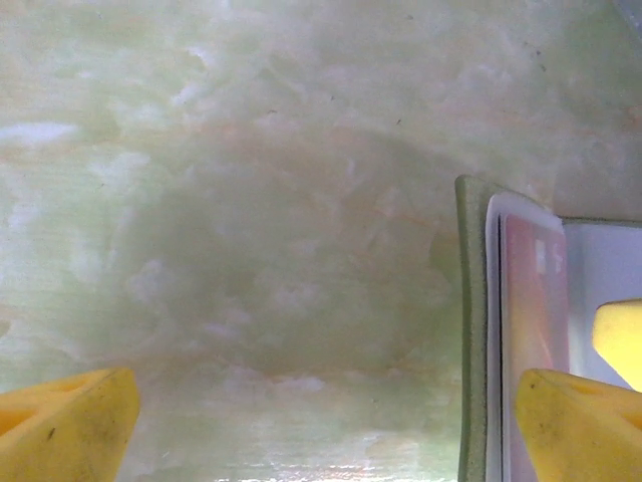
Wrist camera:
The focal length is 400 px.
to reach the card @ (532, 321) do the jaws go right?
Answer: yes
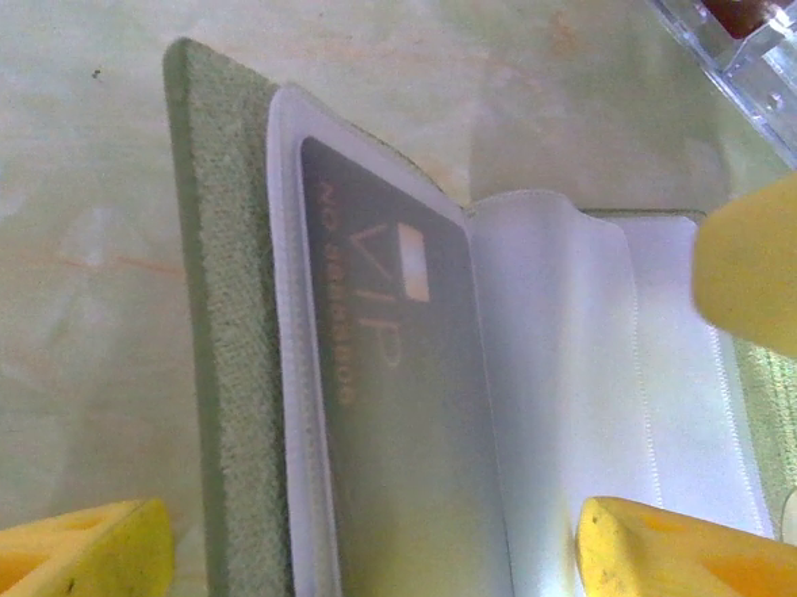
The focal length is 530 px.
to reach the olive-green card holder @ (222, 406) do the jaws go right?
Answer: no
